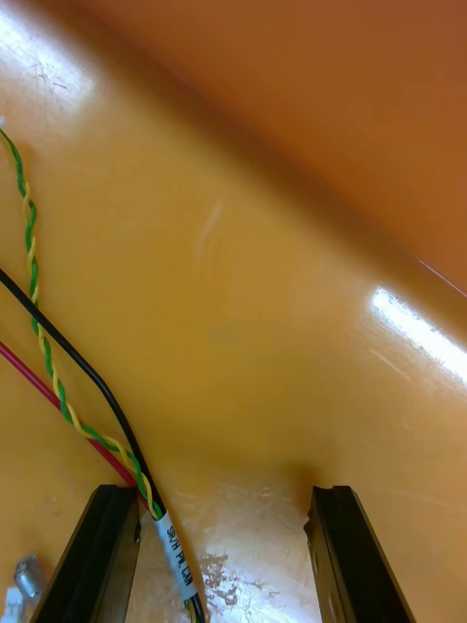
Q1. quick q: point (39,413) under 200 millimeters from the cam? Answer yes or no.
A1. Yes.

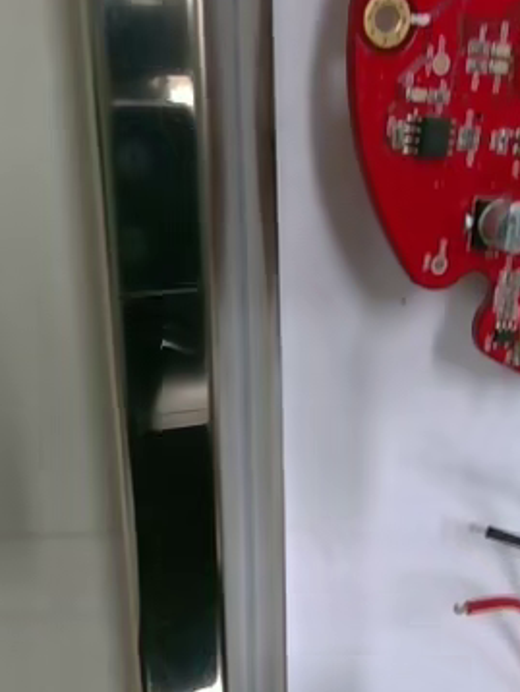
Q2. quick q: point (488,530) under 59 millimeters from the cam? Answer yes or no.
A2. No.

